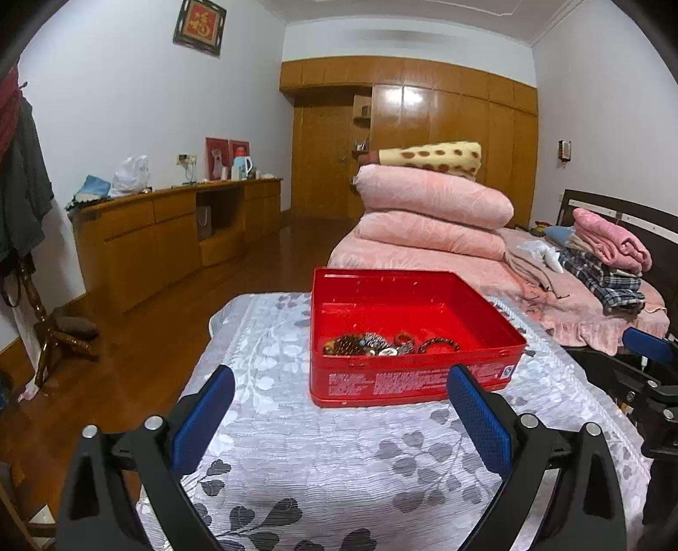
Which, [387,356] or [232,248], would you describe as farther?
[232,248]

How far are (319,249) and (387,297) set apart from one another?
6.670 feet

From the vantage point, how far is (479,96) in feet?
8.166

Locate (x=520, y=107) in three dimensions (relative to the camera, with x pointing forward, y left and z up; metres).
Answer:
(2.365, -2.397, 2.299)

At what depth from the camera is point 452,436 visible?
0.207 m

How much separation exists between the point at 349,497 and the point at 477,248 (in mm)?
1013

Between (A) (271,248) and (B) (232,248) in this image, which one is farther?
(A) (271,248)

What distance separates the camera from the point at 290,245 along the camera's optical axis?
2.522 m

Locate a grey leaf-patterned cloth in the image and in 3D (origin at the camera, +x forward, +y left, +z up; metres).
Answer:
(324, 454), at (0.191, 0.013, -0.154)

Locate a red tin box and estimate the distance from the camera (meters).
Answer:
(410, 383), 0.238 meters

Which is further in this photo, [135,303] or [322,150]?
[322,150]

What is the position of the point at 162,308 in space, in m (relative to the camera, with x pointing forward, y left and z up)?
(1.283, 1.028, -0.176)

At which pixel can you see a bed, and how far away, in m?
[556,294], 0.729 m

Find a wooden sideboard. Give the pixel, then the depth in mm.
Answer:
(169, 230), 1380 mm

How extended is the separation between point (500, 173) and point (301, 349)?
3560 millimetres

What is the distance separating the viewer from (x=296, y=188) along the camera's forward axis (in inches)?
157.31

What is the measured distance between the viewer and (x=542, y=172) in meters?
2.462

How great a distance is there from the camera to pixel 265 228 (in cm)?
260.8

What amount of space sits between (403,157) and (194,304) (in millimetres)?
1330

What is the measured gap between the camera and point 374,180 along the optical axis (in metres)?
0.972

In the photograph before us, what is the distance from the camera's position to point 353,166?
143.52 inches
